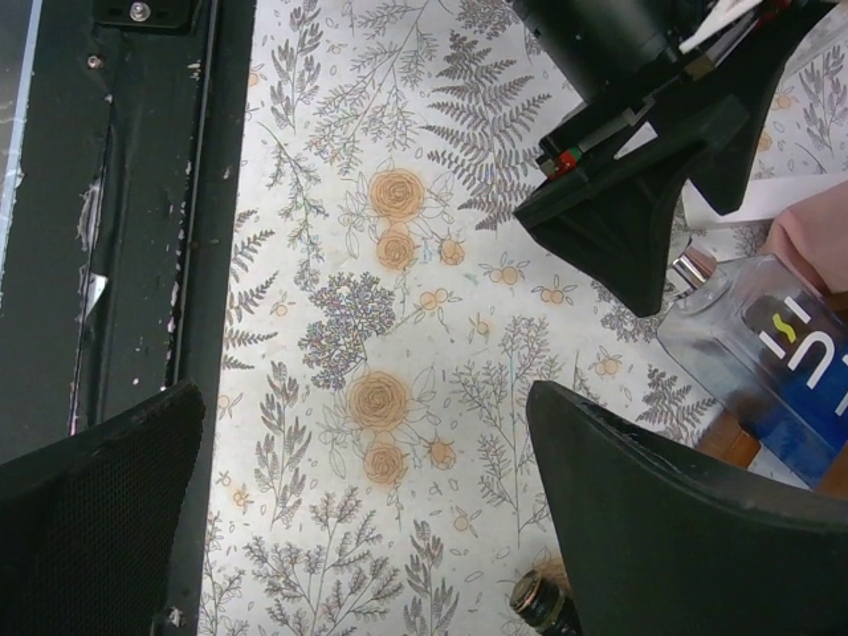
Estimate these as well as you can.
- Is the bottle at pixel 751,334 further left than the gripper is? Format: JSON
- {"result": false}
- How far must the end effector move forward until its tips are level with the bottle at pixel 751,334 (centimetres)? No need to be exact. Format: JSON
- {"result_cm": 11}
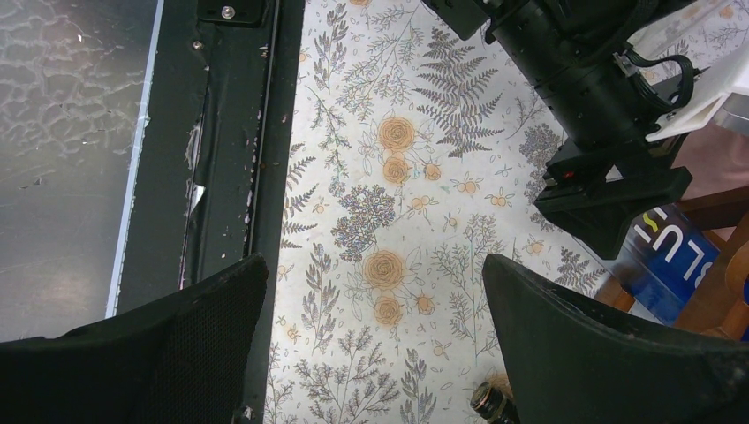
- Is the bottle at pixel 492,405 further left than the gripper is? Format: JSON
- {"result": false}
